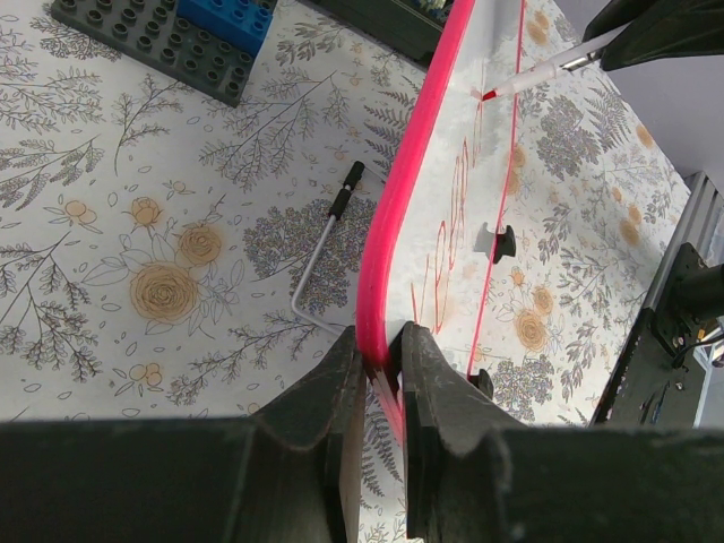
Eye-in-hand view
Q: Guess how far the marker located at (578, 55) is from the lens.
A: 224 mm
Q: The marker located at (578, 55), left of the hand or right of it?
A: right
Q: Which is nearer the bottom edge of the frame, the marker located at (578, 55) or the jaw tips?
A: the jaw tips
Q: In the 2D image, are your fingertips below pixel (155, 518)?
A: no
